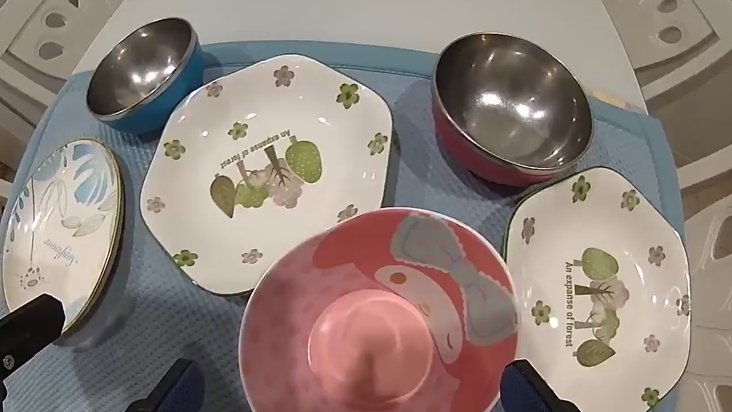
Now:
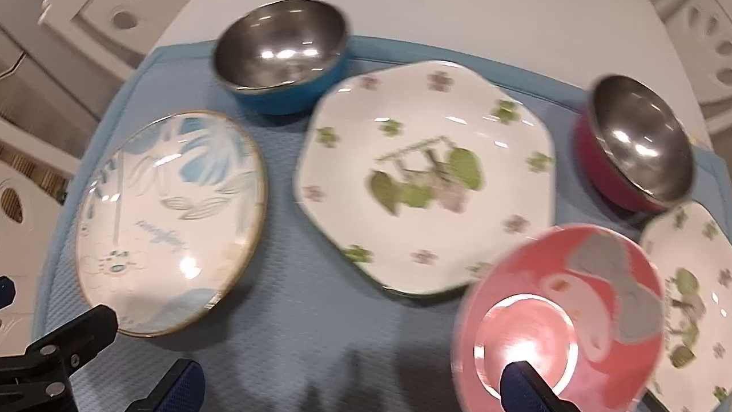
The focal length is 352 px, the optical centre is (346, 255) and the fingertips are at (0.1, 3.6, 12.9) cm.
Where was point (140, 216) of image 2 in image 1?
[47, 236]
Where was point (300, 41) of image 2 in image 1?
[160, 60]
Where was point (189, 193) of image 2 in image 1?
[79, 213]
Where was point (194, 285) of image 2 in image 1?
[80, 294]
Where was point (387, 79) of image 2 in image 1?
[231, 83]
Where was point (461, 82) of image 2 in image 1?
[303, 73]
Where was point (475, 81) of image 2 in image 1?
[318, 69]
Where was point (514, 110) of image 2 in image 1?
[356, 92]
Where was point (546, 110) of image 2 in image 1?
[409, 87]
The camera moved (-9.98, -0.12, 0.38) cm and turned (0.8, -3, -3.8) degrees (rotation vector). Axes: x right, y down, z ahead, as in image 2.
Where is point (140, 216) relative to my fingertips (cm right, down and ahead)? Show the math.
In image 1: (47, 236)
Lens distortion: too large to triangulate
Depth by eye ≈ 25.7 cm
Right of the camera ≈ -17.2 cm
Down from the camera ≈ -3.3 cm
From the fingertips = (right, down, depth) - fingertips = (-17.2, -3.3, 25.7) - (0.1, 3.6, 12.9) = (-17.3, -6.9, 12.8) cm
Would closing now pinch that exact spot? no
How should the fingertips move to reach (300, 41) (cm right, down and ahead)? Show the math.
In image 1: (160, 60)
Lens distortion: too large to triangulate
Depth by eye ≈ 26.5 cm
Right of the camera ≈ -4.0 cm
Down from the camera ≈ -18.8 cm
From the fingertips = (right, down, depth) - fingertips = (-4.0, -18.8, 26.5) - (0.1, 3.6, 12.9) = (-4.1, -22.4, 13.6) cm
Would closing now pinch that exact spot? no
